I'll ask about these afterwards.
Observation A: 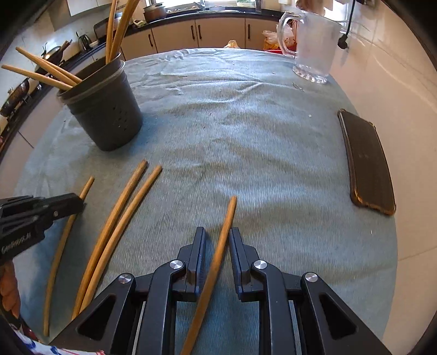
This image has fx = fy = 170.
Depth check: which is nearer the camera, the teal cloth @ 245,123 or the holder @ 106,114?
The holder.
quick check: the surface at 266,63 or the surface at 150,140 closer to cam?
The surface at 150,140.
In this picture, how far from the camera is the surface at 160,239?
0.128 m.
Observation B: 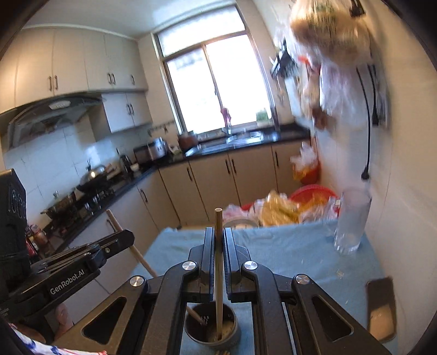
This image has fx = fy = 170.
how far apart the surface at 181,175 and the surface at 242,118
0.951 m.
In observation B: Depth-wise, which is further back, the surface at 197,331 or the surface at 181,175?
The surface at 181,175.
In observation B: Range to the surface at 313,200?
0.767 m.
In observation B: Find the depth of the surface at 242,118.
1.807 m.
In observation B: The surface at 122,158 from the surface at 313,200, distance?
1.832 m.
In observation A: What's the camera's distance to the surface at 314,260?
0.112 m.
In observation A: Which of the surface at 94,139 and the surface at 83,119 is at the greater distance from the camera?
The surface at 94,139.
